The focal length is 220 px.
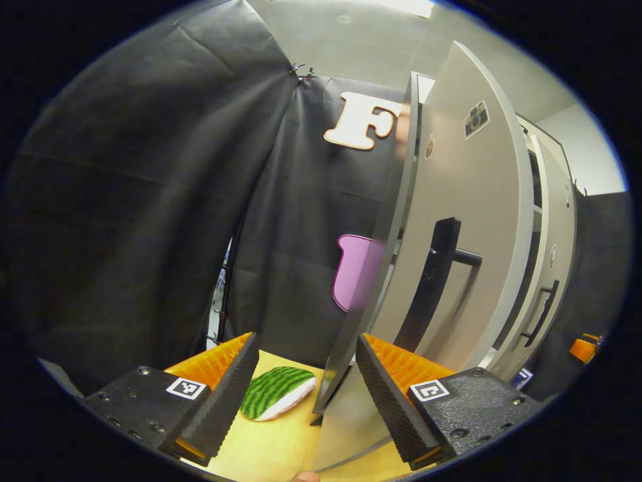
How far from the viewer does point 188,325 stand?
482 millimetres

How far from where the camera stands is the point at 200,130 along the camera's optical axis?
36.4cm

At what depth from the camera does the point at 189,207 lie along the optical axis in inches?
16.17

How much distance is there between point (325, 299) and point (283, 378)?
1.108 ft

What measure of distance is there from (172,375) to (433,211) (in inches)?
11.30

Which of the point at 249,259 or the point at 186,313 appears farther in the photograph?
the point at 249,259

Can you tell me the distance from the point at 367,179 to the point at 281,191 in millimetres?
293

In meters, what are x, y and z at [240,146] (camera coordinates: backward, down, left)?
(-0.517, -0.304, 0.223)

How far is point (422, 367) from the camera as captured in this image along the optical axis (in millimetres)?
84

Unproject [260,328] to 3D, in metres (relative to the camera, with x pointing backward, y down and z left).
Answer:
(-0.729, 0.378, 0.228)

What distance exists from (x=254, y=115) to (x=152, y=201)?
430 millimetres

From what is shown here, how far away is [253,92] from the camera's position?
1.572 feet

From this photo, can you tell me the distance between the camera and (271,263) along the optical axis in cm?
70.1

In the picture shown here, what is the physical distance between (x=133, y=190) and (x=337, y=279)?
0.637 metres

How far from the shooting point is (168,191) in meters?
0.342

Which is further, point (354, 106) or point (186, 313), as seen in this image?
point (354, 106)

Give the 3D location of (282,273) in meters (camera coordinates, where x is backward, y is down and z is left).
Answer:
(-0.708, 0.125, 0.130)

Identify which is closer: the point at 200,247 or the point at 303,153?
the point at 200,247

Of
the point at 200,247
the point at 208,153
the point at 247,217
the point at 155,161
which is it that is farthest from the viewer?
the point at 247,217

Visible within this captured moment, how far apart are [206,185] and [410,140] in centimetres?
45.4

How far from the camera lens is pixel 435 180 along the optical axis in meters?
0.241

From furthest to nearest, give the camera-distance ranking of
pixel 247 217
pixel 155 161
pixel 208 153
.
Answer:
pixel 247 217, pixel 208 153, pixel 155 161

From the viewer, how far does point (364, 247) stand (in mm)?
671
